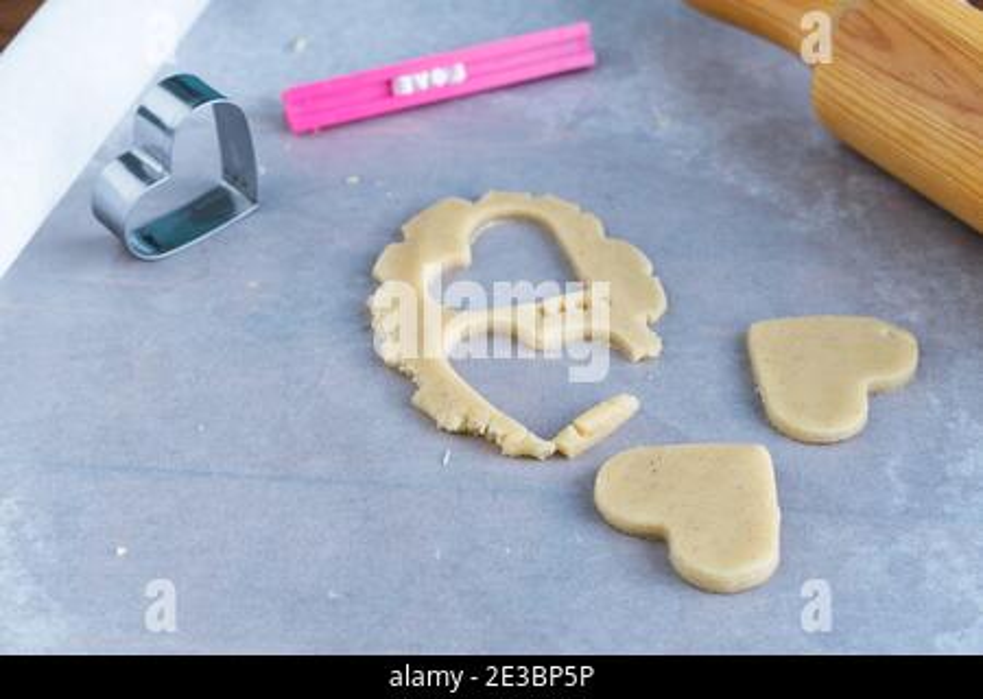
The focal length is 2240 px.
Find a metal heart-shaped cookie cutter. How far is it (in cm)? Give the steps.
Position in the image: (160, 171)
Opposite edges: (132, 252), (221, 95)
Size in pixels = √((221 - 132)² + (252 - 95)²) = 180 px
Physical size ≈ 6.3 cm
Distance from the camera = focal length · physical size / size in pixels = 2240 · 6.3 / 180 = 78.4 cm
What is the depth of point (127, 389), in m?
0.730
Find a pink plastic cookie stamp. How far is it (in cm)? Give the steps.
Position in the image: (440, 77)
Opposite edges: (285, 112), (590, 44)
Size in pixels = √((590 - 285)² + (112 - 44)²) = 312 px
Physical size ≈ 11.9 cm
Distance from the camera = focal length · physical size / size in pixels = 2240 · 11.9 / 312 = 85.4 cm
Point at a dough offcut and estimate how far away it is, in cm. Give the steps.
Position in the image: (529, 324)
Opposite edges: (370, 309), (656, 320)
Size in pixels = √((656 - 370)² + (320 - 309)²) = 286 px
Physical size ≈ 9.6 cm
Distance from the camera = focal length · physical size / size in pixels = 2240 · 9.6 / 286 = 75.2 cm
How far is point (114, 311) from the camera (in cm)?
76.1
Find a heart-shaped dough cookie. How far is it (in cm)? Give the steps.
Position in the image: (700, 510)
Opposite edges: (601, 468), (778, 547)
Size in pixels = √((778 - 601)² + (547 - 468)²) = 194 px
Physical size ≈ 5.9 cm
Distance from the camera = focal length · physical size / size in pixels = 2240 · 5.9 / 194 = 68.1 cm
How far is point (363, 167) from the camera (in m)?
0.825
